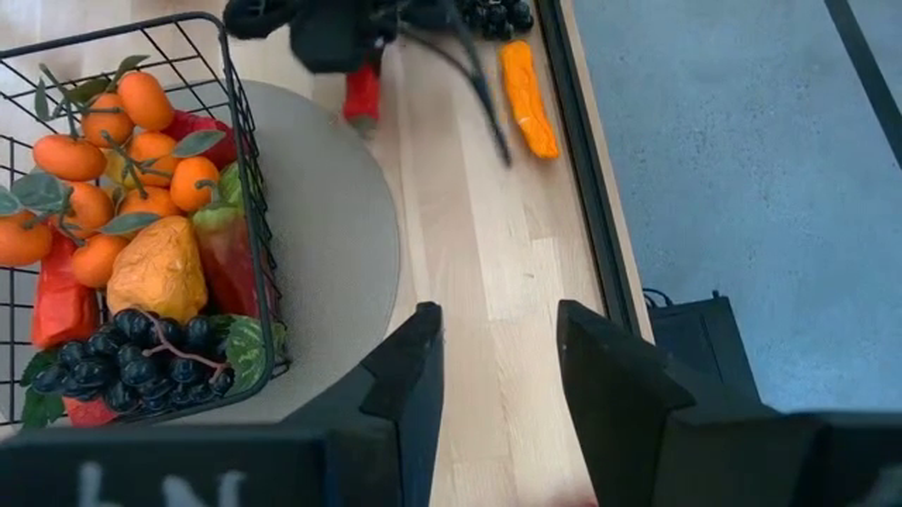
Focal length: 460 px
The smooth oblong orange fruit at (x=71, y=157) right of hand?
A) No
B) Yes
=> A)
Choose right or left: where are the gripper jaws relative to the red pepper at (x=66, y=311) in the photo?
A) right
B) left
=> A)
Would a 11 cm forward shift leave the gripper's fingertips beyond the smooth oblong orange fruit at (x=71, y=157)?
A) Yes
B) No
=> B)
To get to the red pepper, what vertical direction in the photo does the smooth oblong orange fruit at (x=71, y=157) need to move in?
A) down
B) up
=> A)
